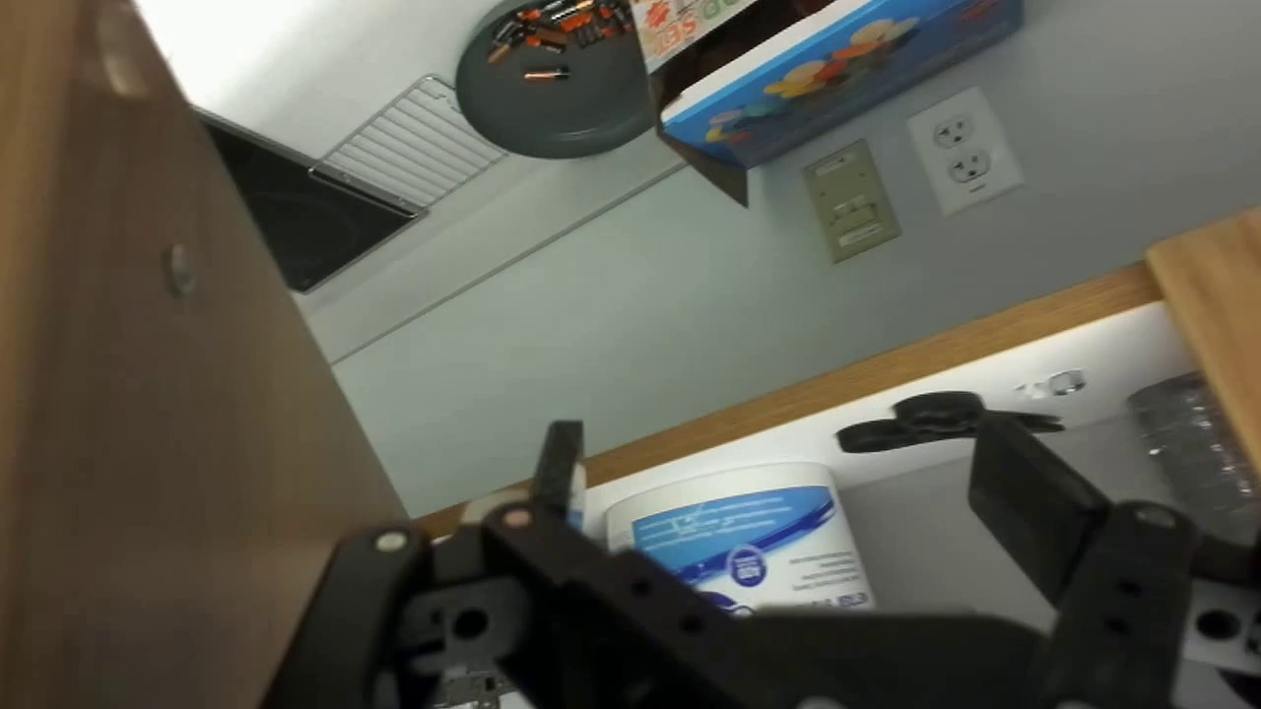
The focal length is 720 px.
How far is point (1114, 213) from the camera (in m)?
0.577
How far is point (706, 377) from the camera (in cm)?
80.3
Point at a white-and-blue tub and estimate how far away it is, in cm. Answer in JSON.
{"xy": [748, 541], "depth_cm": 43.5}
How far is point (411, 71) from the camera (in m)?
0.828
